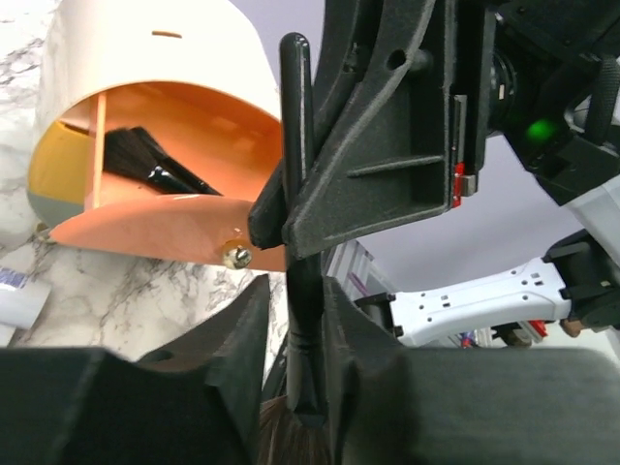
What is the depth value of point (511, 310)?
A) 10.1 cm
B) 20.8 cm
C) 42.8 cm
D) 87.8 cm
C)
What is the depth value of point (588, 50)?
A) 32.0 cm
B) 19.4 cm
B)
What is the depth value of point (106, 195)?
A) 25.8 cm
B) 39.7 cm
A)
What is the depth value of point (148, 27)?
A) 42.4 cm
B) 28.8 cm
B)
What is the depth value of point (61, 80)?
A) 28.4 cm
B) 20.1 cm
A)
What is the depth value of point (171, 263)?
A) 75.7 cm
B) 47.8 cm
B)
